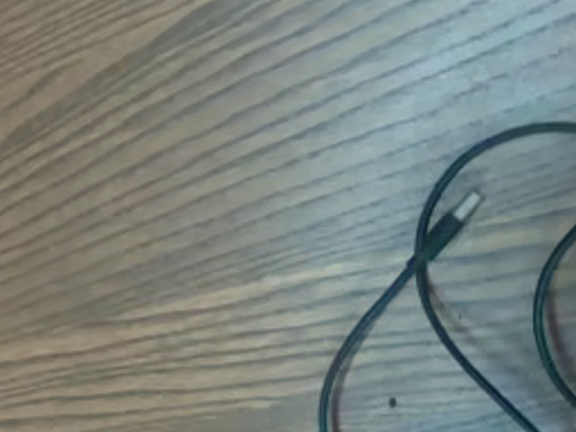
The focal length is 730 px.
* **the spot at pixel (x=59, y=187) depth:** 34.7 cm
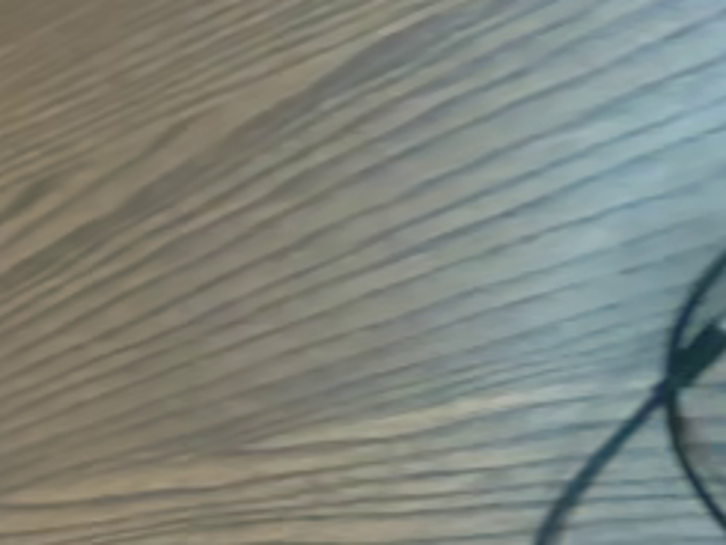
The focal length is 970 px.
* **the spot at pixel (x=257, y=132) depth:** 33.7 cm
